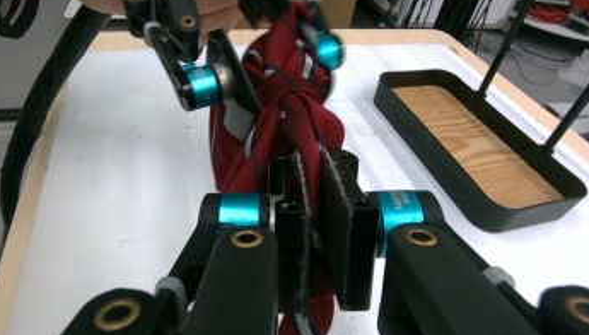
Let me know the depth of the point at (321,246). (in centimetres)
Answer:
9.6 cm
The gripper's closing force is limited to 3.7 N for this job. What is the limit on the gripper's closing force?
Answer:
3.7 N
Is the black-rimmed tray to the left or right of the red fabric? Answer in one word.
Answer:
Right
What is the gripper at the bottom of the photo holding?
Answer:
Dark red striped fabric, like a necktie
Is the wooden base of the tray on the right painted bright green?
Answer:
No, it's a brown wood colour.
